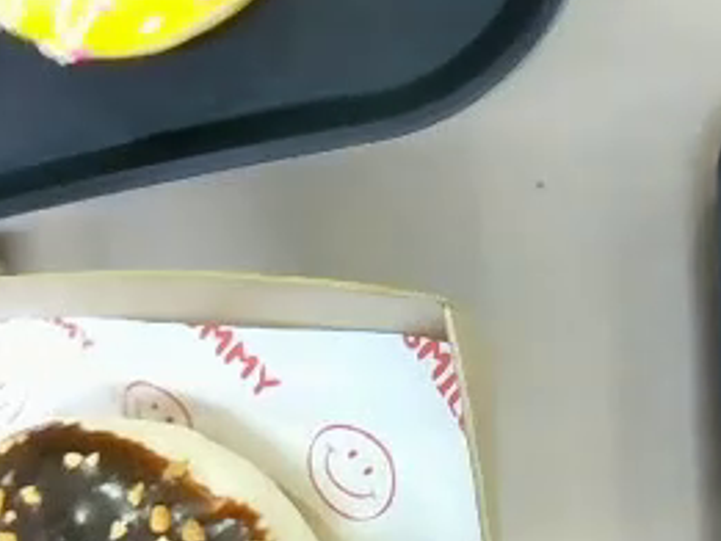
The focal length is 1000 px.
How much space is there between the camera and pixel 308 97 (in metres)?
0.234

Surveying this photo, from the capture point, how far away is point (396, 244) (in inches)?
14.52

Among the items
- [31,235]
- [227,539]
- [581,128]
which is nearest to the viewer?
[227,539]

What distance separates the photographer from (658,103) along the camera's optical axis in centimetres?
35.3

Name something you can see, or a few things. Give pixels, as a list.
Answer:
- box wall (459,404)

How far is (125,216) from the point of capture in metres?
0.382

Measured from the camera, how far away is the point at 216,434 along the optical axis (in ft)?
0.553

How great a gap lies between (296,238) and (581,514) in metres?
0.150

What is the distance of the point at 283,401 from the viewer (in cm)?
16.5

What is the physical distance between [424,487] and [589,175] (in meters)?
0.222

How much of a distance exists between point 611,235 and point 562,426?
73mm

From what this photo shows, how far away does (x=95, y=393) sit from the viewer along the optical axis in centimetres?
17.5

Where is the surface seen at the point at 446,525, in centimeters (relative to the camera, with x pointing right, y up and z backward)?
(1.4, -4.2, -16.0)

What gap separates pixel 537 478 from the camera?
1.203 ft

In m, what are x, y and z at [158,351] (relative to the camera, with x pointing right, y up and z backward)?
(-0.035, -0.014, -0.170)

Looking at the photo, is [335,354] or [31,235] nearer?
[335,354]

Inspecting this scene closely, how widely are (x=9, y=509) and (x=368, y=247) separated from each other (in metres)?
0.221

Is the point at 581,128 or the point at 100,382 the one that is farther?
the point at 581,128
